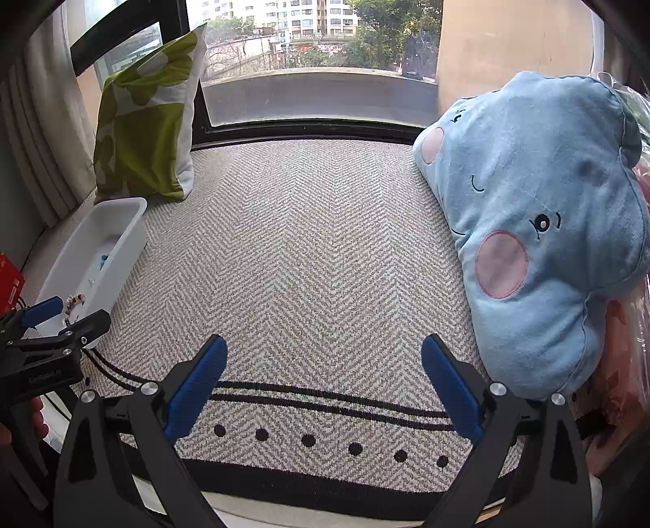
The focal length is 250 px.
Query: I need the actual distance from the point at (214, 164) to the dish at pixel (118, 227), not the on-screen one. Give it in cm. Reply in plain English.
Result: Taking depth into account, the point at (214, 164) and the dish at pixel (118, 227) are 25.6 cm apart.
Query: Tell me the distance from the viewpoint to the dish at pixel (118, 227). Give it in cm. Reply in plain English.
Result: The dish at pixel (118, 227) is at a depth of 36.8 cm.
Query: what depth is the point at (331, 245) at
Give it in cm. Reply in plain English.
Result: The distance from the camera to the point at (331, 245) comes out to 34.5 cm.
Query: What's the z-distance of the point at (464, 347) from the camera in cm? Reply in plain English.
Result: The distance between the lens and the point at (464, 347) is 25.2 cm.
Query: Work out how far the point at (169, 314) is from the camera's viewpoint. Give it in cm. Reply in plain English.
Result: Looking through the camera, the point at (169, 314) is about 28.6 cm away.
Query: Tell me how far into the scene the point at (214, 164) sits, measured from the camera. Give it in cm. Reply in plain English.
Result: The point at (214, 164) has a depth from the camera of 49.2 cm.
